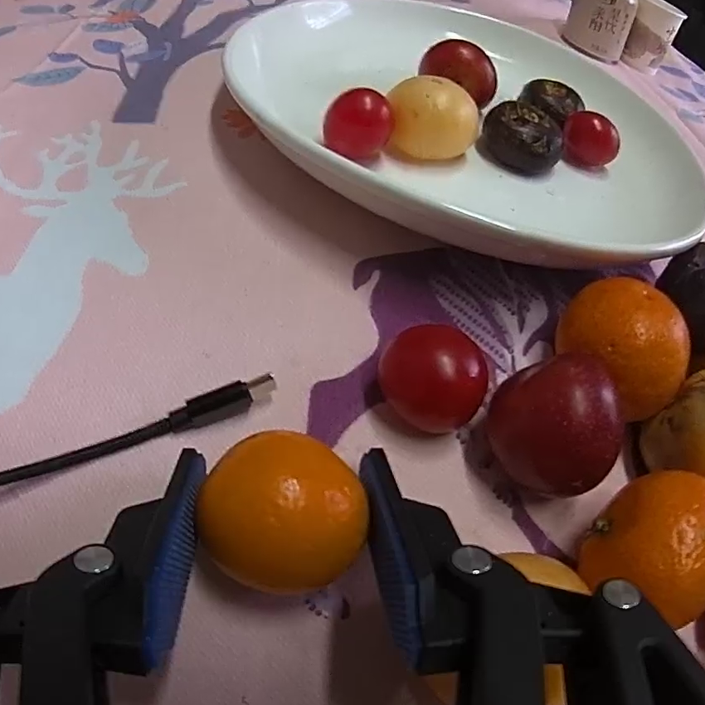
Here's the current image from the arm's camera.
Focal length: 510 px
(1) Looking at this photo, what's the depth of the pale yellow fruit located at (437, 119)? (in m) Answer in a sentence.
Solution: The camera is separated from the pale yellow fruit located at (437, 119) by 0.189 meters.
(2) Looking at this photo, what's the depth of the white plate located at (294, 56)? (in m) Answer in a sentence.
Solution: The camera is separated from the white plate located at (294, 56) by 0.249 meters.
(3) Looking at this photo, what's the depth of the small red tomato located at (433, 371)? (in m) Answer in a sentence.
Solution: The camera is separated from the small red tomato located at (433, 371) by 0.128 meters.
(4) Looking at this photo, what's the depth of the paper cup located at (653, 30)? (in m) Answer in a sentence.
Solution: The camera is separated from the paper cup located at (653, 30) by 0.339 meters.
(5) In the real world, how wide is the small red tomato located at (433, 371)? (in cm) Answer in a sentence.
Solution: The real width of the small red tomato located at (433, 371) is roughly 3.0 centimeters.
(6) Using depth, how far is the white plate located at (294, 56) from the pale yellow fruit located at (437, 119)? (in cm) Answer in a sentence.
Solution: The estimated distance from the pale yellow fruit located at (437, 119) to the white plate located at (294, 56) is 10.4 centimeters.
